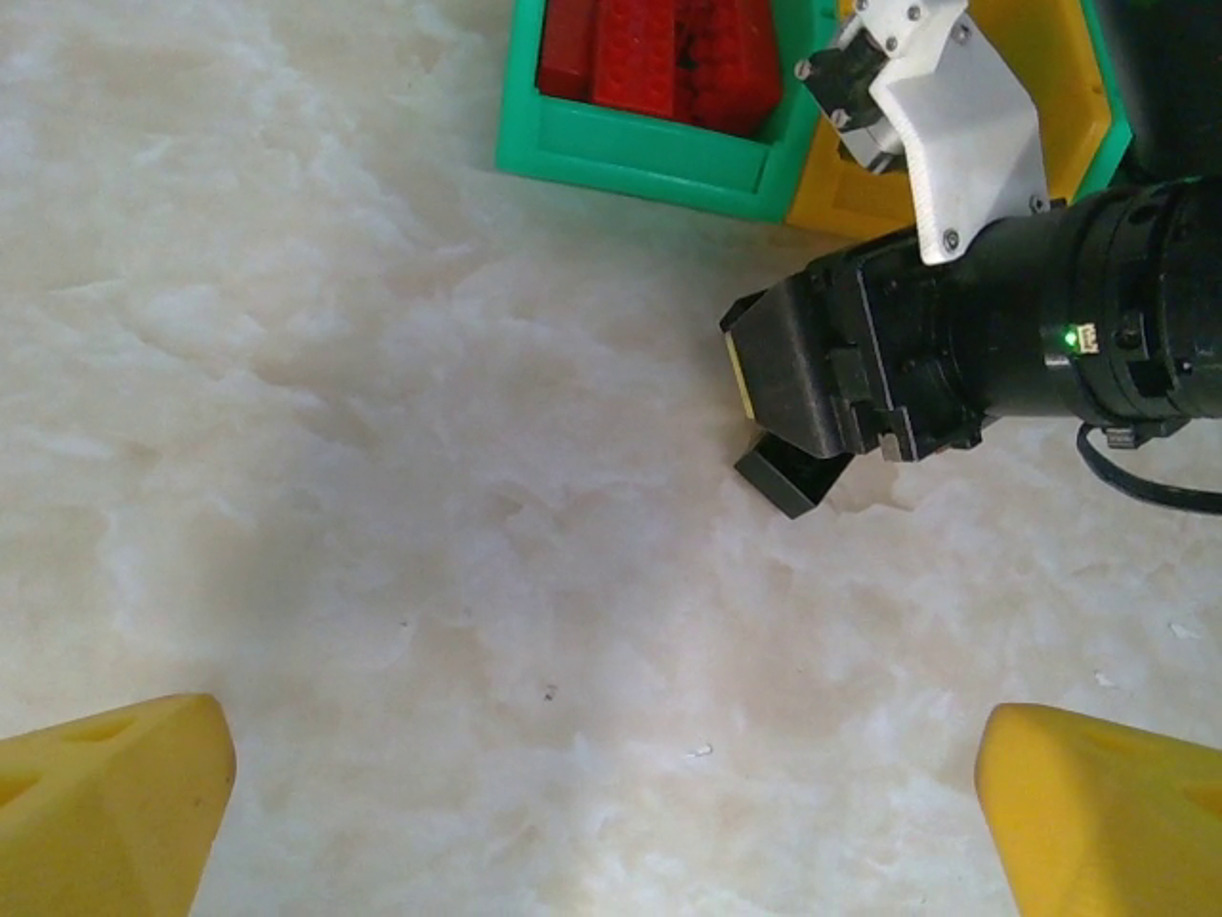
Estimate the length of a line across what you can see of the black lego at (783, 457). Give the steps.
Real span ≈ 3.3 cm
Endpoints: (758, 436), (826, 492)
Apparent span = √((826 - 758)² + (492 - 436)²) = 88 px
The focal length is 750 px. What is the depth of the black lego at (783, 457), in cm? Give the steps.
Depth = focal length · real span / apparent span = 750 · 3.3 / 88 = 28.1 cm
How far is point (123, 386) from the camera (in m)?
0.253
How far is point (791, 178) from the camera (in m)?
0.299
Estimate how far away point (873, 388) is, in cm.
21.3
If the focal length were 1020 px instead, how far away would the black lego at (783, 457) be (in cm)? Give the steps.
Depth = focal length · real span / apparent span = 1020 · 3.3 / 88 = 38.2 cm
